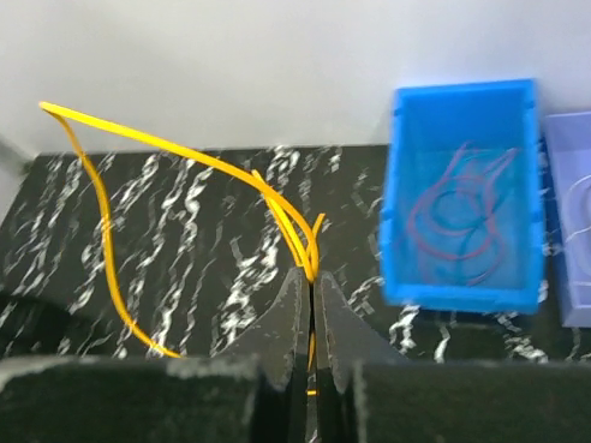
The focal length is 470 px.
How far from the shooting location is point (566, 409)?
0.102 ft

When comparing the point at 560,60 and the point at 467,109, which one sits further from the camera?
the point at 467,109

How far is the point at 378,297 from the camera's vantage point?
0.555 meters

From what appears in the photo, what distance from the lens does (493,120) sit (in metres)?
0.546

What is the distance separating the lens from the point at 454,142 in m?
0.594

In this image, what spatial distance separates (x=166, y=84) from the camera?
25.03 inches

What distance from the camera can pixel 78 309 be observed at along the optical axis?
69.2 cm

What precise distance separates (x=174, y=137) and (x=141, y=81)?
4.96 inches

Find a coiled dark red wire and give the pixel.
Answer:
[457,214]

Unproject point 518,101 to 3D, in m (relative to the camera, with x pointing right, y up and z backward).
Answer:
(0.249, 0.134, -0.511)

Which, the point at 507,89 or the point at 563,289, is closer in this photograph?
the point at 563,289

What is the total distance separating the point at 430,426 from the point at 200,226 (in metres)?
0.675

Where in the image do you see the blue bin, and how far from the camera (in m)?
(390, 190), 0.487 m

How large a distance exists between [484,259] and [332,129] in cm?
26.9

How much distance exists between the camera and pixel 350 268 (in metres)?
0.584

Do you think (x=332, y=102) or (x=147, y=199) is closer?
(x=332, y=102)

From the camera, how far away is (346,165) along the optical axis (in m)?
0.661

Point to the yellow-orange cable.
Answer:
(103,202)

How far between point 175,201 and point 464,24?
475 mm

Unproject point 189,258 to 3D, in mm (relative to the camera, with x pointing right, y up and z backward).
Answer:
(-149, -52, -671)
